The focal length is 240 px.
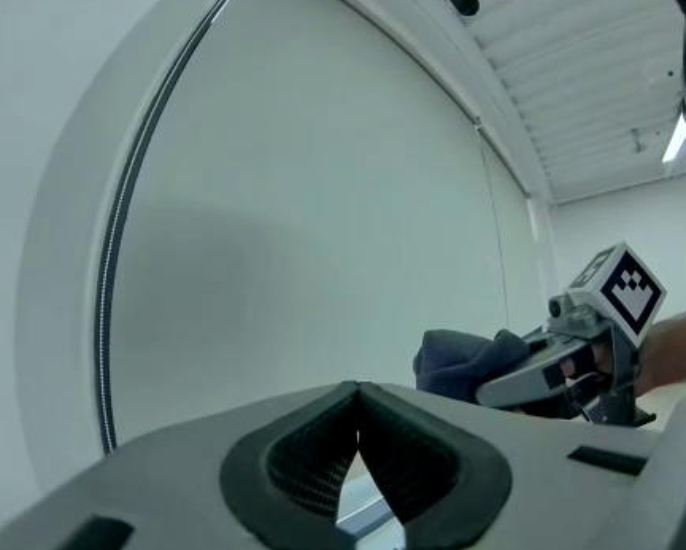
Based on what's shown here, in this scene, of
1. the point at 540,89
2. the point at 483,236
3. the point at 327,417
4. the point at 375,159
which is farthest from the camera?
the point at 540,89

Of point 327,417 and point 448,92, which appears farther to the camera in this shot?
point 448,92

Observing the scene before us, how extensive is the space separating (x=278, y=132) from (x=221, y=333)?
46.6cm

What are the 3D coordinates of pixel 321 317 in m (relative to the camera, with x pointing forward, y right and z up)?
(0.523, -0.047, -0.093)

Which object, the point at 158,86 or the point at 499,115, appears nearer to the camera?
the point at 158,86

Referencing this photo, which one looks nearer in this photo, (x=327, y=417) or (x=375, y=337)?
(x=327, y=417)

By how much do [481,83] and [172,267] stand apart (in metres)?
2.275

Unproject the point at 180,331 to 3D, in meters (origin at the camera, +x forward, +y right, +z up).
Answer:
(0.354, -0.270, -0.095)

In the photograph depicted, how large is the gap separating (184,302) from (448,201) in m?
1.063

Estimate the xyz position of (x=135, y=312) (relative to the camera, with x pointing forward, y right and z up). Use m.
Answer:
(0.315, -0.330, -0.062)

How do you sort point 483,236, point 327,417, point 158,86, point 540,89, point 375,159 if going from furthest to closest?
1. point 540,89
2. point 483,236
3. point 375,159
4. point 158,86
5. point 327,417

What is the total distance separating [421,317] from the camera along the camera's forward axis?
0.747 m

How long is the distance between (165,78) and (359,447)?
2.219ft

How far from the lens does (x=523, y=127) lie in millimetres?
1863

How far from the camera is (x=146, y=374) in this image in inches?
12.20

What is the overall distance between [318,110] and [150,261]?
579 millimetres

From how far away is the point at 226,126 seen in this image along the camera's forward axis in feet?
1.440

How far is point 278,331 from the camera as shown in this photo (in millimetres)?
460

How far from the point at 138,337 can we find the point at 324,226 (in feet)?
1.425

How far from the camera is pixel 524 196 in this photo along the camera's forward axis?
263.7 cm

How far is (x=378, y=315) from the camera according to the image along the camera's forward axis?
0.629 m

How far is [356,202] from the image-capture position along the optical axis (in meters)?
0.641

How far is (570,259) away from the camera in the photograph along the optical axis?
2803 millimetres
